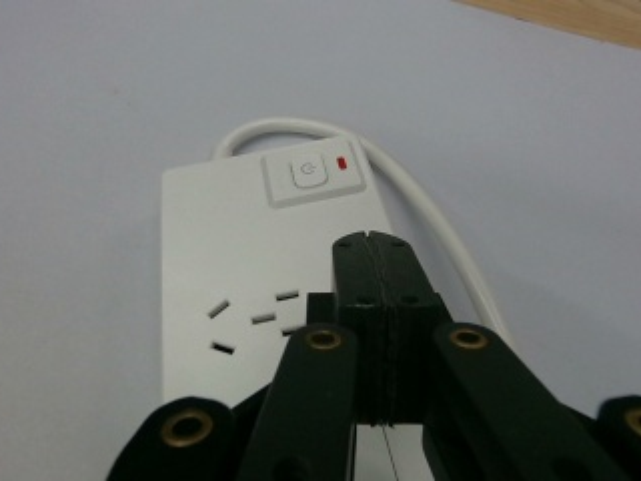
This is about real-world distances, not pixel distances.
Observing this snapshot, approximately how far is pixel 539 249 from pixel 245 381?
0.431ft

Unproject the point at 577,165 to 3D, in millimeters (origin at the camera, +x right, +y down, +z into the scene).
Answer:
(124, -36, 206)

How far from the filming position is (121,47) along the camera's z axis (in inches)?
11.08

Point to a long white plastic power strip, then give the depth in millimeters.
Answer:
(255, 271), 154 millimeters

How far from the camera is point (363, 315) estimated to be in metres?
0.079

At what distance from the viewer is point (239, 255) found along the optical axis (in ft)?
0.518

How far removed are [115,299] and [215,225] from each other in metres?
0.055

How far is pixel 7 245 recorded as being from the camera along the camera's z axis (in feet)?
0.651

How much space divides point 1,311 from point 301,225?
13.0 cm

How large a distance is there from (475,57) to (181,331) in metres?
0.227

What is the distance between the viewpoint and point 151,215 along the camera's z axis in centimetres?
20.3

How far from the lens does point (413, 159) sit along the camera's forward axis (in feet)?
0.700

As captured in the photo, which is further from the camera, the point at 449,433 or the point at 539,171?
the point at 539,171

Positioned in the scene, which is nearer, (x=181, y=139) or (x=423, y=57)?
(x=181, y=139)

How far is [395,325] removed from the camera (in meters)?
0.079

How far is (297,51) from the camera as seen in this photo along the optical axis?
0.269 metres

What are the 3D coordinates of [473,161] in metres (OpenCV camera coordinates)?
(0.075, -0.039, 0.211)

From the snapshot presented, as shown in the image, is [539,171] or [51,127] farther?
[51,127]
